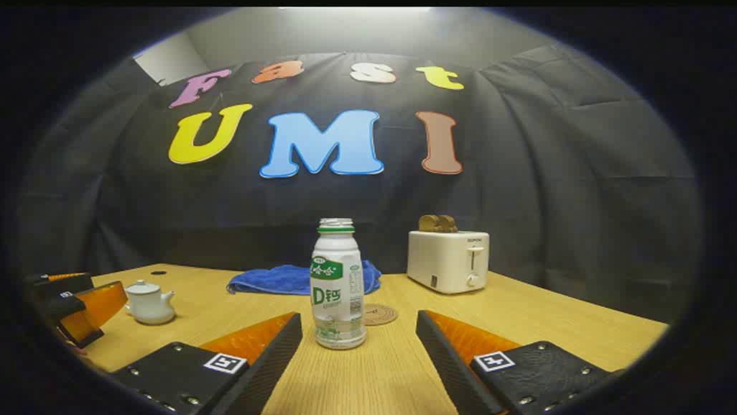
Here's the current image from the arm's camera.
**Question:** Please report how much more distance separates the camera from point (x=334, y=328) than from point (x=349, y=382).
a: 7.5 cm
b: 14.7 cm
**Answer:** a

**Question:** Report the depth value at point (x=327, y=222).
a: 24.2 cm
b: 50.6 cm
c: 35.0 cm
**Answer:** a

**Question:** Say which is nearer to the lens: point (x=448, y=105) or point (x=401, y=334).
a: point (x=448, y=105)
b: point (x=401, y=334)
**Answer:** b

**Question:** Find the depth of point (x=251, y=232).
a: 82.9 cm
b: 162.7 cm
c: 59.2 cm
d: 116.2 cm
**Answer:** c

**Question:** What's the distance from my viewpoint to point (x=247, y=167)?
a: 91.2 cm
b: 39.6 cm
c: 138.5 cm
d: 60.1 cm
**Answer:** d

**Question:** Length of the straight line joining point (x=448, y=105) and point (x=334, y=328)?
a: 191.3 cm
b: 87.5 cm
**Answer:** b

